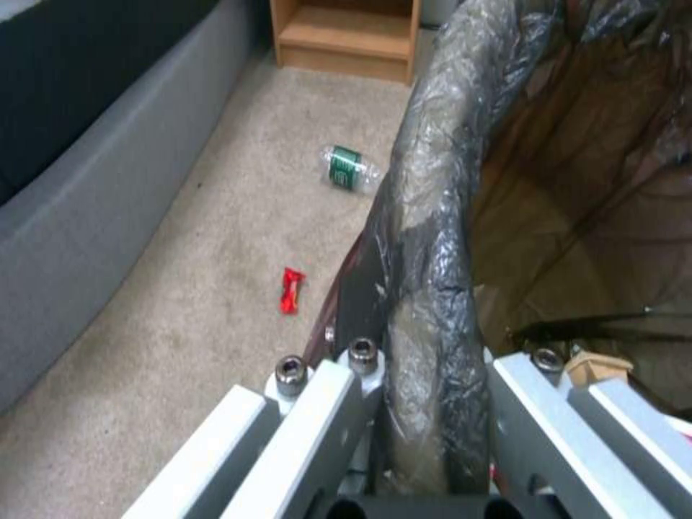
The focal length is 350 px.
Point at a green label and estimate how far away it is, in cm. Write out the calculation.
Position in the image: (344, 163)
Edges: (329, 164), (357, 170)
Span in the image = √((357 - 329)² + (170 - 164)²) = 29 px
Real span ≈ 5.9 cm
Depth = focal length · real span / span in the image = 350 · 5.9 / 29 = 71.2 cm
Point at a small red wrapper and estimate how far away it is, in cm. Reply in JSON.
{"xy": [292, 276], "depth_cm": 60.6}
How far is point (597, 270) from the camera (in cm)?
27.7
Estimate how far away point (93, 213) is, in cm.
52.4
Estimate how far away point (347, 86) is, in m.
0.958
